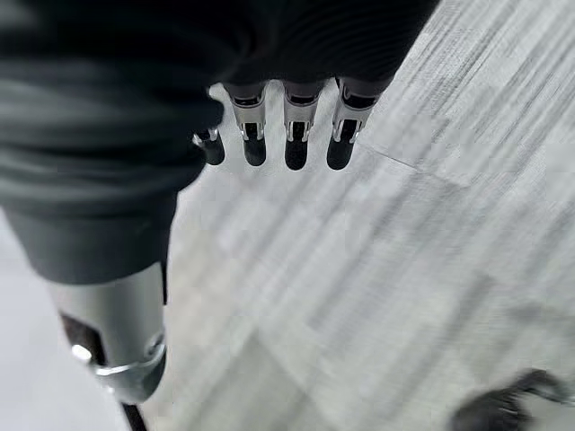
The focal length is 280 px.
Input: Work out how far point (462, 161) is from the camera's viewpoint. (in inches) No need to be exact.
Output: 23 in.
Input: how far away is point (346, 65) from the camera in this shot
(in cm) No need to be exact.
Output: 8 cm.
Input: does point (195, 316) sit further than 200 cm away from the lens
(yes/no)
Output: No.
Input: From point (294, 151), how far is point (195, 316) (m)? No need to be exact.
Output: 0.76 m.
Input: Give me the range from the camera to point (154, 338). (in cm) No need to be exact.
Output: 9 cm.
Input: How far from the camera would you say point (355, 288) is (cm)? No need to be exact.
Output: 63 cm.
